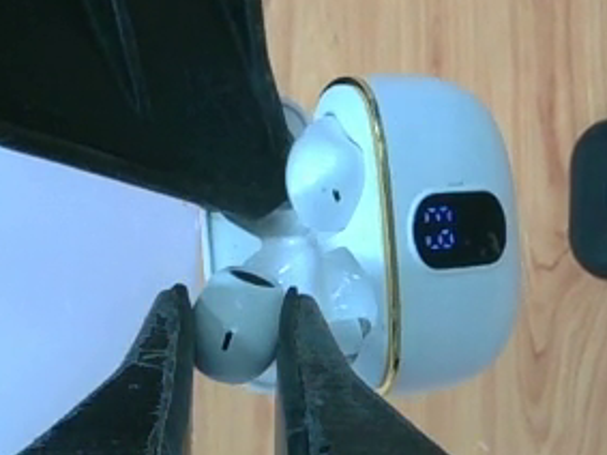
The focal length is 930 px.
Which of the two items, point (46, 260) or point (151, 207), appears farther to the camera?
point (151, 207)

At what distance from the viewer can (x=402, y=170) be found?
148mm

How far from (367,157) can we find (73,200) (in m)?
0.539

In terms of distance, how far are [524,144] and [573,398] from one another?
120mm

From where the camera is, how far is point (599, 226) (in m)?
0.386

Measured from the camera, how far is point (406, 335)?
0.149m

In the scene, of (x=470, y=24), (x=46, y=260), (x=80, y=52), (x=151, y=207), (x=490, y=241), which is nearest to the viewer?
(x=80, y=52)

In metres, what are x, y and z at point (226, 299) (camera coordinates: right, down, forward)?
(-0.013, 0.011, 0.149)

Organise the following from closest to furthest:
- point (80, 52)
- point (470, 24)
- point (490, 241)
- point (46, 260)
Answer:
point (80, 52), point (490, 241), point (470, 24), point (46, 260)

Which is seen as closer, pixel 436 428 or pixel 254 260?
pixel 254 260

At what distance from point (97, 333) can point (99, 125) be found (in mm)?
548

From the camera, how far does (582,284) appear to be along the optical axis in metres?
0.419

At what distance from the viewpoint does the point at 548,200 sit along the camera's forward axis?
0.438 meters

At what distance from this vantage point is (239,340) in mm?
150

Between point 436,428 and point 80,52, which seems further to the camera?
point 436,428

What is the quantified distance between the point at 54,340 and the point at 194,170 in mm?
526

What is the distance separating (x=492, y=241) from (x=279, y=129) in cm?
4.0

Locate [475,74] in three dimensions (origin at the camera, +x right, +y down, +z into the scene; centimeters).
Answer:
(8.7, -7.9, 48.0)

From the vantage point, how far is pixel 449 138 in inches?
5.99

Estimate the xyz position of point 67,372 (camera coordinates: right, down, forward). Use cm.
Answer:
(-16.7, 10.2, 64.8)

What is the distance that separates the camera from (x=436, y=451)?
3.45 inches

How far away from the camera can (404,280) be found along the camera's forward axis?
0.147 meters

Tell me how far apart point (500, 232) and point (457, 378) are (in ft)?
0.083
